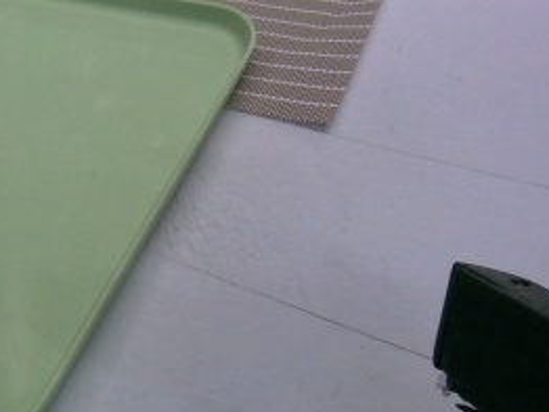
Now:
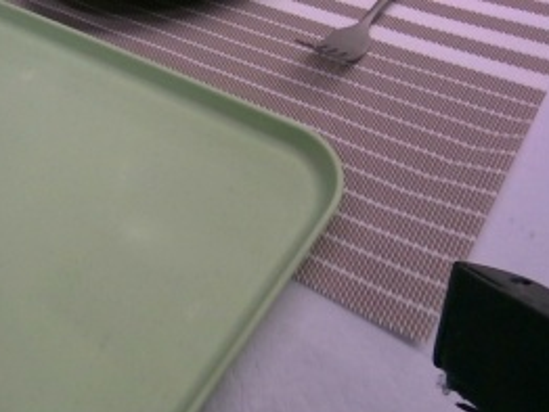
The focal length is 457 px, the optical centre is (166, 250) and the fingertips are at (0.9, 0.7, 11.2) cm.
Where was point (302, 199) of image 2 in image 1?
[226, 58]
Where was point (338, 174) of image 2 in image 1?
[251, 37]
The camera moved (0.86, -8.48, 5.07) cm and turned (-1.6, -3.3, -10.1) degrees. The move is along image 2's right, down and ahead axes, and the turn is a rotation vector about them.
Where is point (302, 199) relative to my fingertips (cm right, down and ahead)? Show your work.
Match in image 1: (226, 58)
Lens distortion: small
With the camera's turn undone = (226, 58) rotated by (1.6, 3.3, 10.1) degrees = (289, 57)
Parallax in y = 57 - 199 = -142 px
Pixels from centre = 57 - 250 = -193 px
Depth = (focal length * move down - pixels from centre * move ahead) / parallax = (457 * (-8.48) - (-193) * 5.07) / (-142) = (-3875.36 - (-978.51)) / (-142) = -2896.85 / (-142) = 20.4 cm
Right of the camera = (x - centre x) * depth / focal length = (302 - 166) * 20.4 / 457 = 6.1 cm
Down from the camera = (y - centre y) * depth / focal length = (199 - 250) * 20.4 / 457 = -2.3 cm
From the fingertips = (right, down, depth) - fingertips = (6.1, -2.3, 20.4) - (0.9, 0.7, 11.2) = (5.2, -3.0, 9.2) cm
Is that point where the fingertips would close? no
